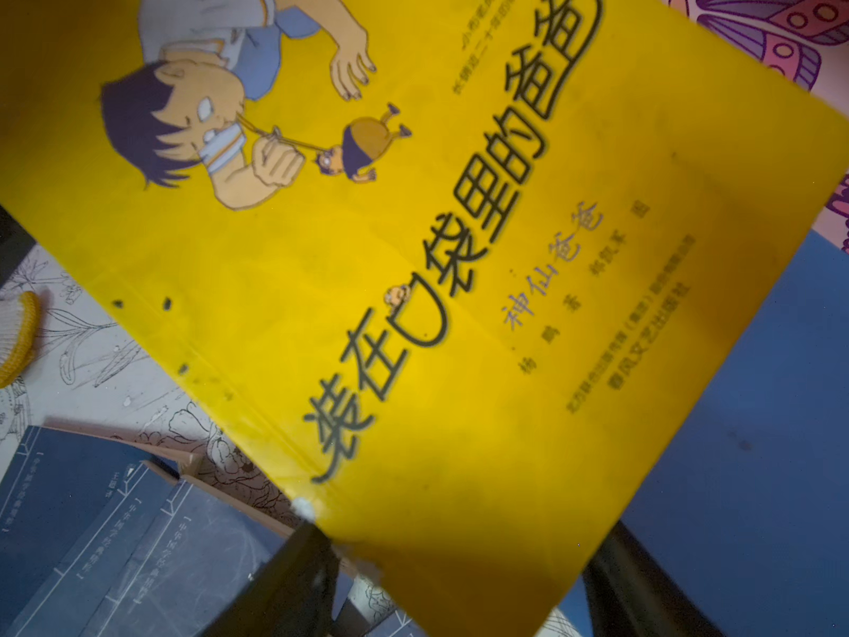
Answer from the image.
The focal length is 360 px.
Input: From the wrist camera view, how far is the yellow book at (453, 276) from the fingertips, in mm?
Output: 59mm
